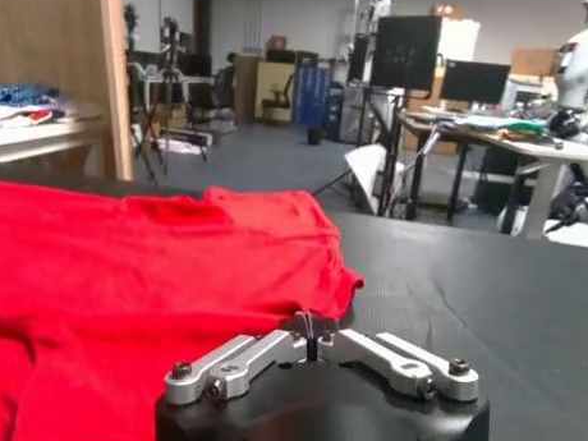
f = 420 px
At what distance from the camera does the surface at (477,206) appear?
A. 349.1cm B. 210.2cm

A

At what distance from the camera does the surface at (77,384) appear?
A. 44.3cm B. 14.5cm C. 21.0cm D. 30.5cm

C

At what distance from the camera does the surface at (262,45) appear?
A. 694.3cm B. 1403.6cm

A

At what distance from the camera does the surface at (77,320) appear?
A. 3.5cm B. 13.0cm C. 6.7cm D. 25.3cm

D

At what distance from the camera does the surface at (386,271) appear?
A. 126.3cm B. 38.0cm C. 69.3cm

B

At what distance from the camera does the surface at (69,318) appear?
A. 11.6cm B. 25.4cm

B

